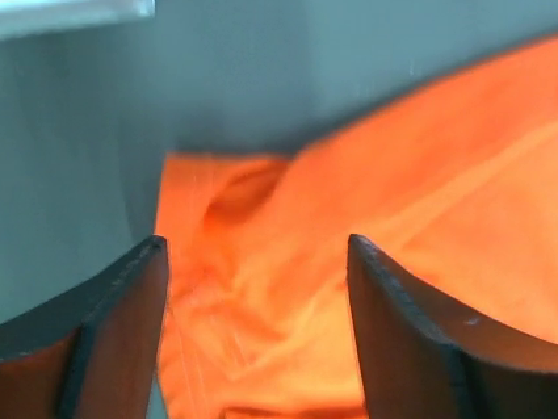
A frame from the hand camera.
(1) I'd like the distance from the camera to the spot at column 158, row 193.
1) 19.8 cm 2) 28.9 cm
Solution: 1) 19.8 cm
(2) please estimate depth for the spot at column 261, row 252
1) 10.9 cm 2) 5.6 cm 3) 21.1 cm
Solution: 3) 21.1 cm
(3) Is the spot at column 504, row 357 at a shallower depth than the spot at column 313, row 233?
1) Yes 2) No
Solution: 1) Yes
